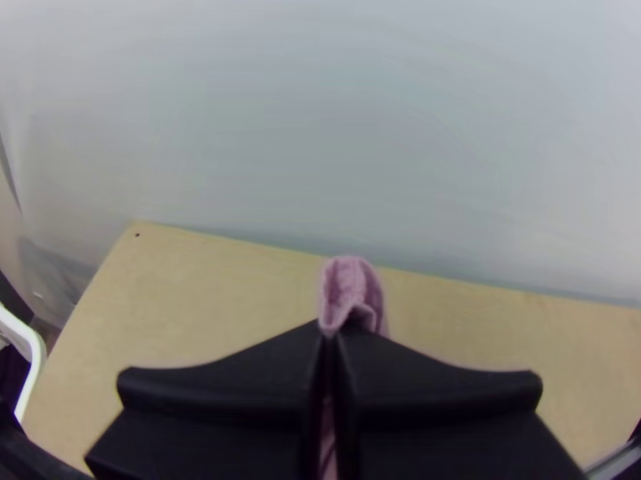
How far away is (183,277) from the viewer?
332mm

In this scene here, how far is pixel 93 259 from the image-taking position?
465 mm

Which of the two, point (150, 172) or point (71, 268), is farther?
point (71, 268)

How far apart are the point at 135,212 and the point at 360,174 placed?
12.40 inches

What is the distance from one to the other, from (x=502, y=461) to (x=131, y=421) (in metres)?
0.056

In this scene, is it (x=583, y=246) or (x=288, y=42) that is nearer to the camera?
(x=288, y=42)

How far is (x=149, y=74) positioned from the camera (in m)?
0.260

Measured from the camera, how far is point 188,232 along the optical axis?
0.385 metres

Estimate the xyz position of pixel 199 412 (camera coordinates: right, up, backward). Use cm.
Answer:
(-1.8, -2.5, -3.7)

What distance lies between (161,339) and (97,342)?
0.080 meters

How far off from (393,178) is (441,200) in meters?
0.066

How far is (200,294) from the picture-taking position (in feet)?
1.050

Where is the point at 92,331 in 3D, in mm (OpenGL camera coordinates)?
(-253, -99, -259)

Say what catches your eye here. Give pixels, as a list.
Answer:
- t-shirt (352, 290)

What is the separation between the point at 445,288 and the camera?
366 millimetres

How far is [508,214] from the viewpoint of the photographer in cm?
33.8

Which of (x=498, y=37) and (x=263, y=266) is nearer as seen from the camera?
(x=498, y=37)

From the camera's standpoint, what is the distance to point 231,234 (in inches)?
15.51
